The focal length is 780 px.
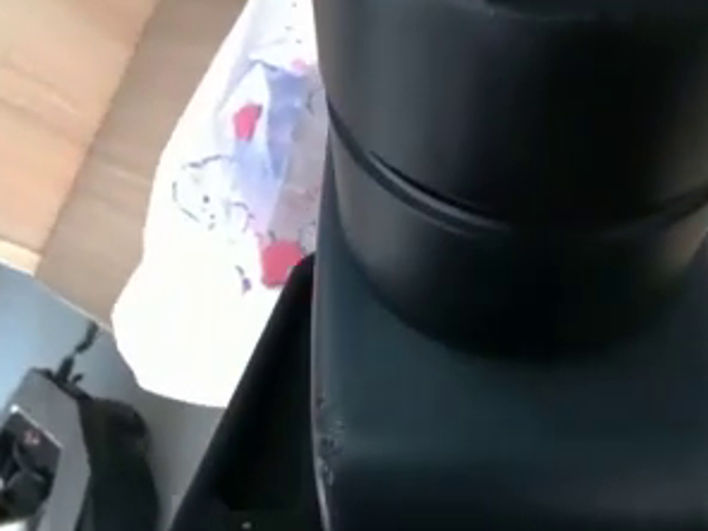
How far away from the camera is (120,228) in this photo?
710mm

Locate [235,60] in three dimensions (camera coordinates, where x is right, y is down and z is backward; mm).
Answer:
(-77, -134, -526)

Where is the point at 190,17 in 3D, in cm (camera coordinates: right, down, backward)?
(-15.2, -23.2, -75.3)

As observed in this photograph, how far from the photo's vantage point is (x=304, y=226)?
1.774 feet

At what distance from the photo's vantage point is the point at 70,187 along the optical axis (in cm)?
81.2

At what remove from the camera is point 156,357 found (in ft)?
1.444

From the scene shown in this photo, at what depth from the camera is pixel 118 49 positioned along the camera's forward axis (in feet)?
2.674

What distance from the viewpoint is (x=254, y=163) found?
1.783 feet

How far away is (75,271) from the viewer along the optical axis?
29.12 inches

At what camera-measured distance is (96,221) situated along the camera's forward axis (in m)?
0.745

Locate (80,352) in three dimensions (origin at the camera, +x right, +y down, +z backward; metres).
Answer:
(-0.701, 0.226, -2.037)

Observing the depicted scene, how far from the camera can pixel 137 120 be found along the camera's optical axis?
75.5 cm
